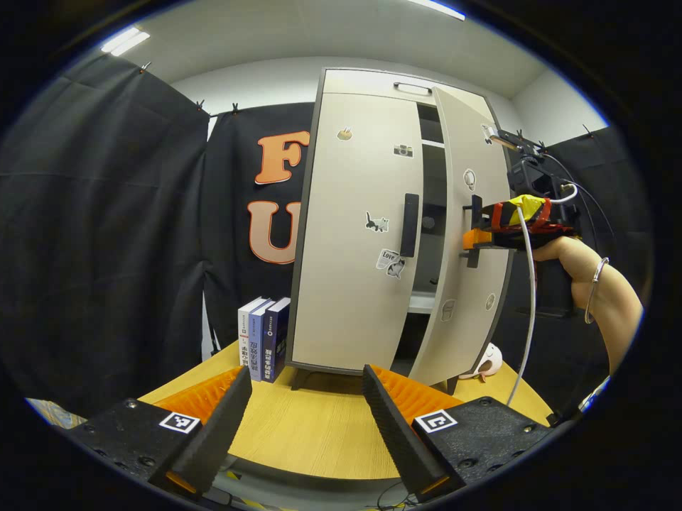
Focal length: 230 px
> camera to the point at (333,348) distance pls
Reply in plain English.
The distance from the camera to the point at (333,348) is 51.1 cm.
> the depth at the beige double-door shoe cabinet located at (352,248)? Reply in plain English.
The camera sees the beige double-door shoe cabinet located at (352,248) at a depth of 48.7 cm.
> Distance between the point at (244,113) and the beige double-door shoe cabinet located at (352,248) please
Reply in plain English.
The estimated distance from the beige double-door shoe cabinet located at (352,248) to the point at (244,113) is 113.8 cm.
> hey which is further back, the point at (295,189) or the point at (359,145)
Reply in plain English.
Measured from the camera, the farther of the point at (295,189) and the point at (359,145) is the point at (295,189).
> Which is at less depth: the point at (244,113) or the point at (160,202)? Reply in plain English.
In the depth comparison of the point at (244,113) and the point at (160,202), the closer one is the point at (160,202).
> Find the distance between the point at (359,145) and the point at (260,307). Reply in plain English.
Straight-line distance, the point at (359,145) to the point at (260,307): 54.4 cm.
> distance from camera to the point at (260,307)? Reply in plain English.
The point at (260,307) has a depth from the camera of 59.1 cm.
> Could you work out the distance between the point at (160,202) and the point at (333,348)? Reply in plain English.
Taking depth into account, the point at (160,202) and the point at (333,348) are 86.4 cm apart.
